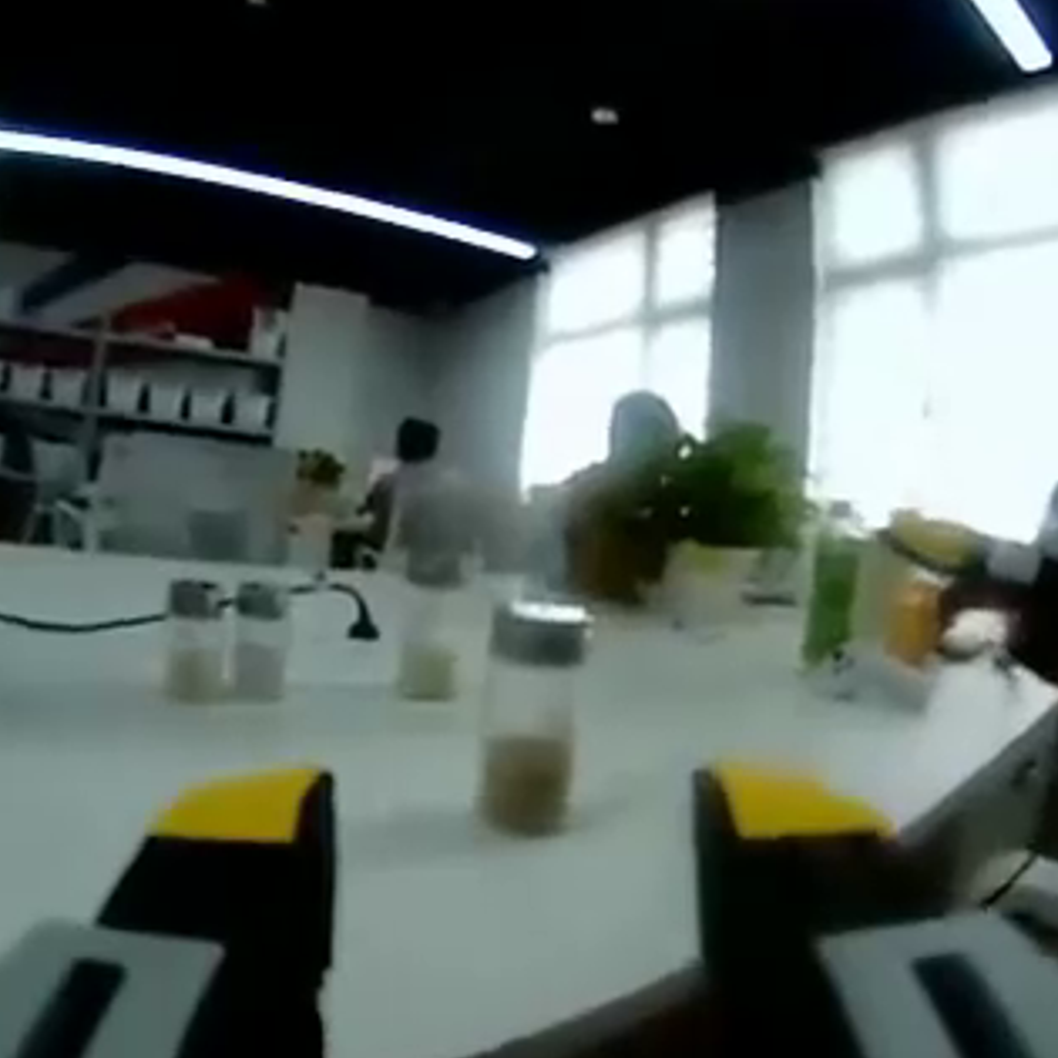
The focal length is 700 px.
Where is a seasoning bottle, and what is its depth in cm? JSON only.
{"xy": [542, 639], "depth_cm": 34.7}
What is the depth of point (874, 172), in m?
2.662
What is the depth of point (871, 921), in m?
0.063
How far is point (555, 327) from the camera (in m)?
4.660
